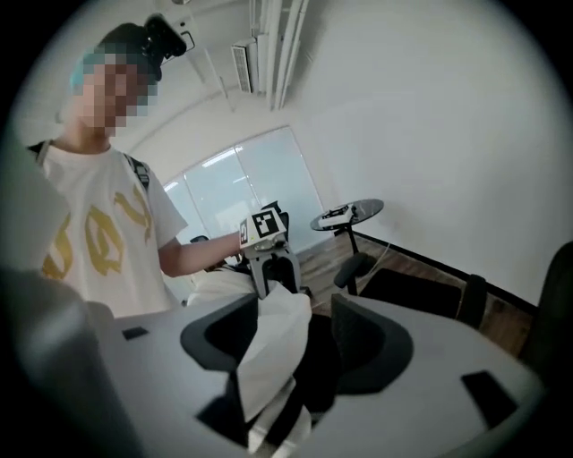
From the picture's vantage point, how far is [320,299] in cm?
137.7

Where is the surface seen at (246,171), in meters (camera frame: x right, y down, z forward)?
(-0.794, -1.027, 2.295)

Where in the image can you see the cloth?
[269, 345]

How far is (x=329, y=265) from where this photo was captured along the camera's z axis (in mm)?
1882

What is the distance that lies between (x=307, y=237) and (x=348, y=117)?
204.5 cm

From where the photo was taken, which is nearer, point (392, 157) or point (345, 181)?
point (392, 157)

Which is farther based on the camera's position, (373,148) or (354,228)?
(354,228)

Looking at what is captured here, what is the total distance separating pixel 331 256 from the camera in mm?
2067

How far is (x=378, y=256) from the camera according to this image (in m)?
1.54

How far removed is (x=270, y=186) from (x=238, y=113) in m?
1.64

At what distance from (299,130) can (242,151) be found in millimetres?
1153

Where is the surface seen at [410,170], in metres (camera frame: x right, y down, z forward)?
(1.048, -0.498, 0.891)

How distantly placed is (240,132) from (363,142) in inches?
84.39

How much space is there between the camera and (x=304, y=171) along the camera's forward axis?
7.918 ft

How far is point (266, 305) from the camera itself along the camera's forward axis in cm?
20.7

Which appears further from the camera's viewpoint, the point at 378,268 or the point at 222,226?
the point at 222,226

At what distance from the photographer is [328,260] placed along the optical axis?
6.568ft

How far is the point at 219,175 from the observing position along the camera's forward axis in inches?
88.31
